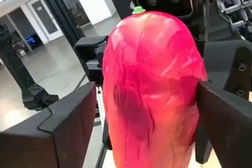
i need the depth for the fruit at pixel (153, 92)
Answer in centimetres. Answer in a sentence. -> The fruit at pixel (153, 92) lies at roughly 9.8 centimetres from the camera.
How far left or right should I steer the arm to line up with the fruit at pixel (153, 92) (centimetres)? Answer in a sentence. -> The left-right offset of the fruit at pixel (153, 92) with respect to the end effector is 0.3 centimetres right.
